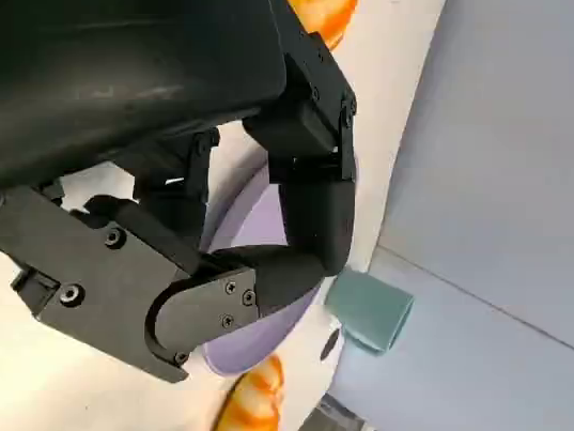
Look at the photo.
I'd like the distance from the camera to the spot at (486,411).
55.2 centimetres.

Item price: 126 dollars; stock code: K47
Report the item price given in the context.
126 dollars

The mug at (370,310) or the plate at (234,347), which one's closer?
The plate.

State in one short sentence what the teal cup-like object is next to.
The teal cup-like object is next to the purple plate.

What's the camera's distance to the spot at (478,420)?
56.3 centimetres.

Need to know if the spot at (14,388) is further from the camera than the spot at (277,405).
No.

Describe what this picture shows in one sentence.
A black robotic gripper is over a purple oval plate on a pale surface, with orange-and-white bread-like items and a teal cup nearby.

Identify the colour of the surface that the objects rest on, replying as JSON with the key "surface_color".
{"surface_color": "white"}

